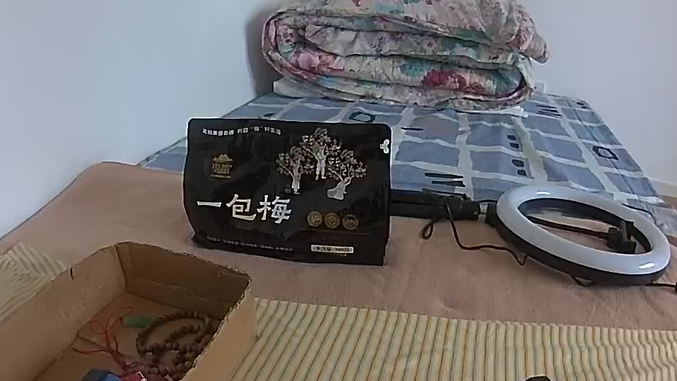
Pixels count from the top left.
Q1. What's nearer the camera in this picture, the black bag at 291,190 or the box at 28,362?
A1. The box

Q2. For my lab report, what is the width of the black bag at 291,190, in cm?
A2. Roughly 15 centimetres

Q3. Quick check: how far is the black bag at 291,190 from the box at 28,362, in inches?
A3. Roughly 13 inches

